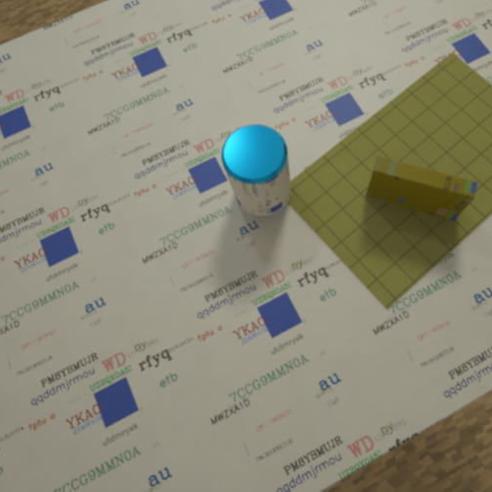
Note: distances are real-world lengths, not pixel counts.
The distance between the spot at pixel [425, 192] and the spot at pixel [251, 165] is 205 mm.
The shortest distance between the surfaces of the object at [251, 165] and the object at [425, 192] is 98 mm.
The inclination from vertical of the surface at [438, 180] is 90 degrees.
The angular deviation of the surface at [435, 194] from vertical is 0 degrees.
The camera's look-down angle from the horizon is 72 degrees.
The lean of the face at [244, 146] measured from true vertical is 90 degrees.
